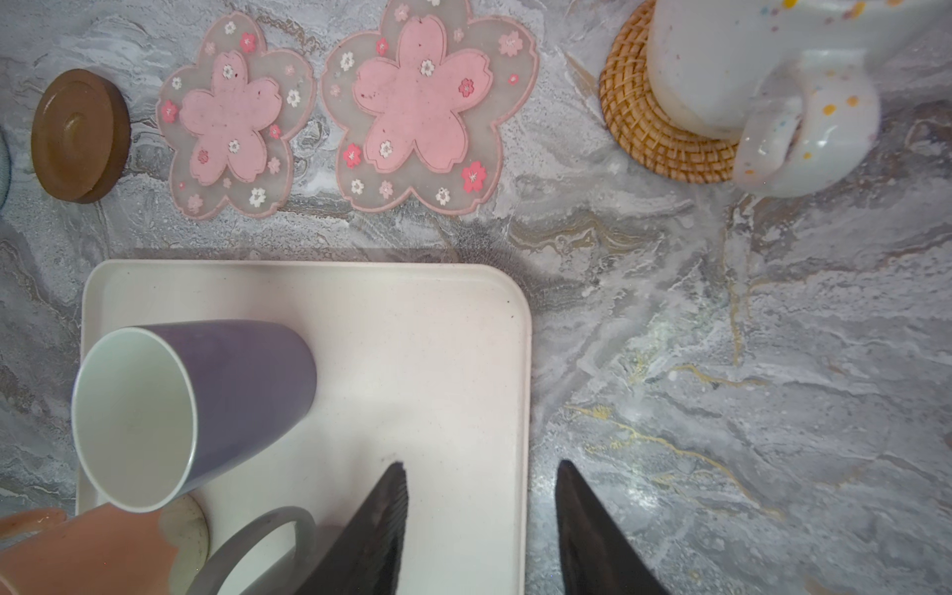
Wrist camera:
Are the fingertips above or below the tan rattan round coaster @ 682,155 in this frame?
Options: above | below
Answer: below
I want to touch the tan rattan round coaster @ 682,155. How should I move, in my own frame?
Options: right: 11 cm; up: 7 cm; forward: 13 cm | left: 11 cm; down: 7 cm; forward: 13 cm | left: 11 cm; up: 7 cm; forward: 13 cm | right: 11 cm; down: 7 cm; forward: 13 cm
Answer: right: 11 cm; up: 7 cm; forward: 13 cm
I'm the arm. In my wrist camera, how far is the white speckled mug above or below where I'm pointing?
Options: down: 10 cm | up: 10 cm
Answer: up: 10 cm
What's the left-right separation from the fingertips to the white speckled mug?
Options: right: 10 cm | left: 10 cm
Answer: right: 10 cm
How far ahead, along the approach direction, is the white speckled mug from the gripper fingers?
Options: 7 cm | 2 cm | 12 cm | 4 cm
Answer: 7 cm
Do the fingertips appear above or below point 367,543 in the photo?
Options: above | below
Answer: above
